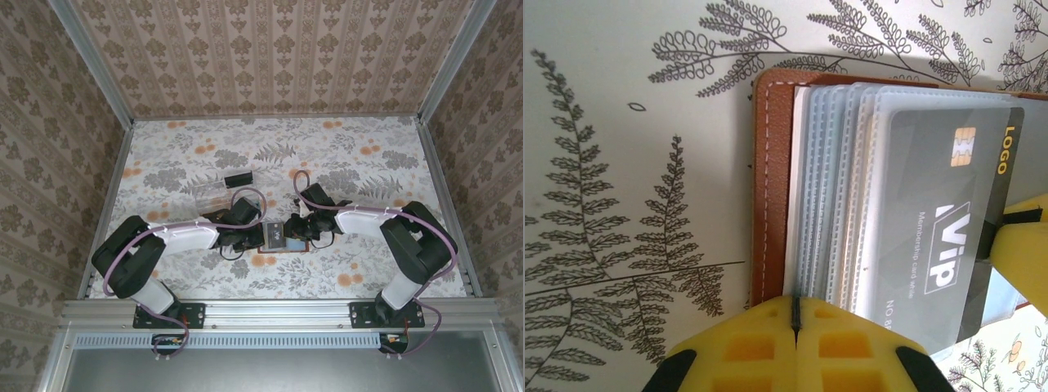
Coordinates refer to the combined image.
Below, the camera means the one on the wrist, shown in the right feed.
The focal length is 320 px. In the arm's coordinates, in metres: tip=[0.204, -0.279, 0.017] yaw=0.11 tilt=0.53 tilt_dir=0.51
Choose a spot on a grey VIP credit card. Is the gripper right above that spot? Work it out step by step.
Grey VIP credit card: at (942, 220)
Spot straight below the gripper: (786, 303)
Gap right in the picture ≈ 0.045 m
Gap up in the picture ≈ 0.024 m
Picture right, in the arm's axes = (cos(yaw), sin(yaw)) = (cos(0.11), sin(0.11)) = (0.994, 0.110)
Picture up, in the arm's axes = (-sin(yaw), cos(yaw)) = (-0.110, 0.994)
Move = gap right × picture right + gap up × picture up = 0.045 × (0.994, 0.110) + 0.024 × (-0.110, 0.994) = (0.042, 0.029) m
New position = tip + move = (0.204, -0.279) + (0.042, 0.029) = (0.246, -0.250) m
Length of the move = √(0.042² + 0.029²) = 0.051 m
Lined up (within 0.02 m)? 0.051 ≥ 0.02, so no
